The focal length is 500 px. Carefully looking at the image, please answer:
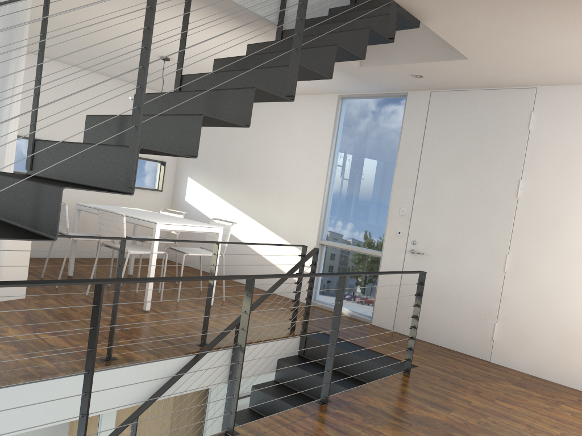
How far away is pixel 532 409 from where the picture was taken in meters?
3.08

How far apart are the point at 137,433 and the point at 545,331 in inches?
129

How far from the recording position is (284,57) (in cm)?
264

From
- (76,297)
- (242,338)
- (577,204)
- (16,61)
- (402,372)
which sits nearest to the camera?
(242,338)

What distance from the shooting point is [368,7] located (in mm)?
3488

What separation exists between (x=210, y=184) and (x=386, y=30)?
13.0 ft

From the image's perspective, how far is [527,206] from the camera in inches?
154

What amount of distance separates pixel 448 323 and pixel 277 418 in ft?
7.57

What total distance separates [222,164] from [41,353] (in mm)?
3807

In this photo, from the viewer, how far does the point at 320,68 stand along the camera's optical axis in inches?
97.5

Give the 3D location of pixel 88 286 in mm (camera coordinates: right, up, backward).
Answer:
(-1733, -473, -4309)

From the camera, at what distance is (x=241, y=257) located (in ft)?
19.6

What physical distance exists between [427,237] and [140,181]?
3932mm

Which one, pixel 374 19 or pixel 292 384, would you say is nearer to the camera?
pixel 374 19

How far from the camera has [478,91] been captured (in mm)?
4198

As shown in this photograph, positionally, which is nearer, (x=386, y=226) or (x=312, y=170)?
(x=386, y=226)

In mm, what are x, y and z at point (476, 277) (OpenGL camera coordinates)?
(1520, -380, -4139)

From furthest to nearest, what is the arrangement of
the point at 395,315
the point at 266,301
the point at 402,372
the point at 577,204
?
the point at 266,301 > the point at 395,315 > the point at 577,204 > the point at 402,372

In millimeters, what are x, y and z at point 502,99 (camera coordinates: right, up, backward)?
(1708, 1062, -4065)

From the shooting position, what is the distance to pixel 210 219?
6385mm

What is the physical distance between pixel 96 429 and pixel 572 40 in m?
4.12

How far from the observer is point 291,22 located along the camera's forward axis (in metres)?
3.45

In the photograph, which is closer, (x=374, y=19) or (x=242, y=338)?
(x=242, y=338)
